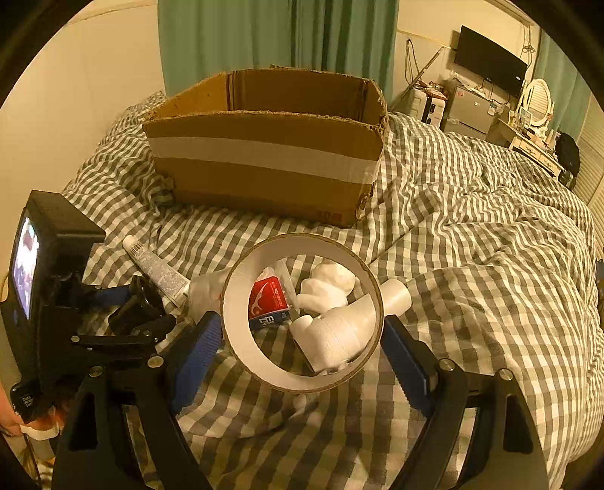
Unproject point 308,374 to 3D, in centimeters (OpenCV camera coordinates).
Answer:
(0.5, 9.1, 15.7)

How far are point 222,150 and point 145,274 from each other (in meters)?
0.17

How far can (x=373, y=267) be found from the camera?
9.47 inches

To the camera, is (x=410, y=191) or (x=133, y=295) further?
(x=410, y=191)

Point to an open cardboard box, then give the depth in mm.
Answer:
[264, 158], 221 mm

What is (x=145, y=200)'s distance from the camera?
0.939ft

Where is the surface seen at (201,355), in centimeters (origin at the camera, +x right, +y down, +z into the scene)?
(-4.0, 4.1, 8.0)

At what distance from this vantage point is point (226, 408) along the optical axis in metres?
0.13

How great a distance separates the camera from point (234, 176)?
0.24m

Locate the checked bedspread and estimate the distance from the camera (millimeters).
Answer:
(471, 225), 267 millimeters

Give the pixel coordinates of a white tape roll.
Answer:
(241, 313)

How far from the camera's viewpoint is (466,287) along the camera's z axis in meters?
0.15

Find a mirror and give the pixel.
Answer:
(535, 98)

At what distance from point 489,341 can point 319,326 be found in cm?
12.1

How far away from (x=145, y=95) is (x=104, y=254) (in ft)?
2.62

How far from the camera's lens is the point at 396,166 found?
1.156 ft

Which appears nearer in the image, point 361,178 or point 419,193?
point 361,178

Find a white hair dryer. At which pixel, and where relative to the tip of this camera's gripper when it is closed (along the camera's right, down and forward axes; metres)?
(339, 332), offset (0.026, 0.020, 0.027)

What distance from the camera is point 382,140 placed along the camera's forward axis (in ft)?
0.61

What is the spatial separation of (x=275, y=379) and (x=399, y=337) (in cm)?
6.8

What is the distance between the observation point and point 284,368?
16.1cm

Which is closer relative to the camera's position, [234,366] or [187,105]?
[234,366]
